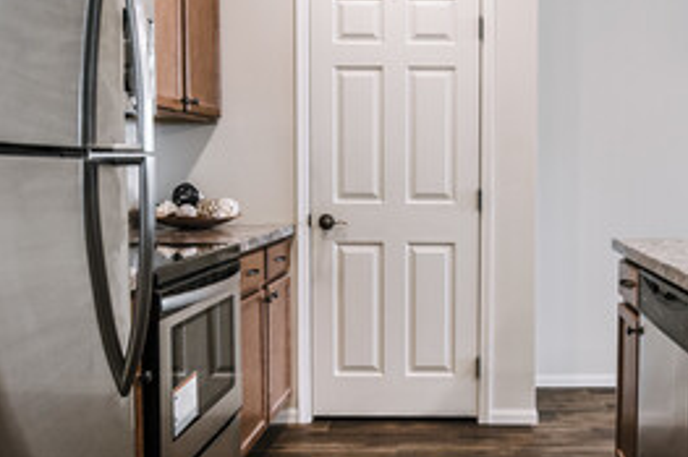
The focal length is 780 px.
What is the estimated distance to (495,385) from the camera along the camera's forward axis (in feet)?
11.9

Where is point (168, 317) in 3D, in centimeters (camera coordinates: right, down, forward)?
(-43, 23, 212)

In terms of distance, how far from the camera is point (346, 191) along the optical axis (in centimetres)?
374

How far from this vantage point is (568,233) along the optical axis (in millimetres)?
4167

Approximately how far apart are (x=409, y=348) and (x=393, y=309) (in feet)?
0.66

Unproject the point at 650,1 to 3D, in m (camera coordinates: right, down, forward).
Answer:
(1.68, -1.25, 4.04)

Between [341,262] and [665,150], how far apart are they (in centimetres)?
189

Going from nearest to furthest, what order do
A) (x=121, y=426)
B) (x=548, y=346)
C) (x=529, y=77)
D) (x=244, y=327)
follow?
(x=121, y=426)
(x=244, y=327)
(x=529, y=77)
(x=548, y=346)

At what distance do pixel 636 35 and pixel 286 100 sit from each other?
1.93 meters

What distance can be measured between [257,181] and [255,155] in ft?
0.41

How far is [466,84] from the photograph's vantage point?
3596 millimetres

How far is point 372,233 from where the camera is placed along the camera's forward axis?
3.73 metres

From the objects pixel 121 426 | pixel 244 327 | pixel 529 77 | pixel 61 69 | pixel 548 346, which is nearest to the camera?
pixel 61 69

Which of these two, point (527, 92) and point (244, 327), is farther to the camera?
point (527, 92)

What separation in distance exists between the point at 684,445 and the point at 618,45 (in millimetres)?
2787

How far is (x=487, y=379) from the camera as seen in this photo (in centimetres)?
363

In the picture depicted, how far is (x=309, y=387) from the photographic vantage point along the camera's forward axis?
3778 mm

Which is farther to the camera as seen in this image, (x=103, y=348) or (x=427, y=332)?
(x=427, y=332)

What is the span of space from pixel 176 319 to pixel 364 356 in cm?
171

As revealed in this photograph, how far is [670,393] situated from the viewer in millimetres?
1962

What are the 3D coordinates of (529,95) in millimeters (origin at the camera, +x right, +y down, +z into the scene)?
(880, -626, 3555)

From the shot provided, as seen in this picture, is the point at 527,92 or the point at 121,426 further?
the point at 527,92

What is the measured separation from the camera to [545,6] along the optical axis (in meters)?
4.12
